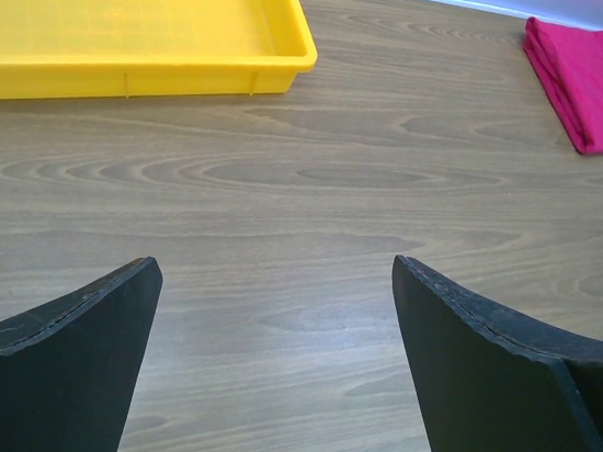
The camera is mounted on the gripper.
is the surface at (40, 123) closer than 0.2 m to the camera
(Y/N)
N
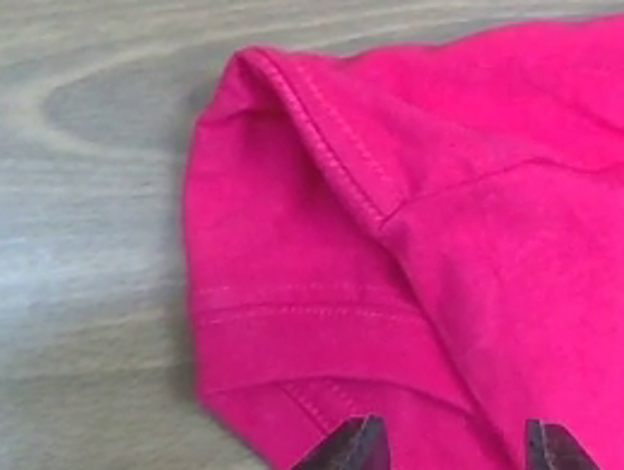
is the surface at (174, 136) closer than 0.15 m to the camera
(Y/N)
N
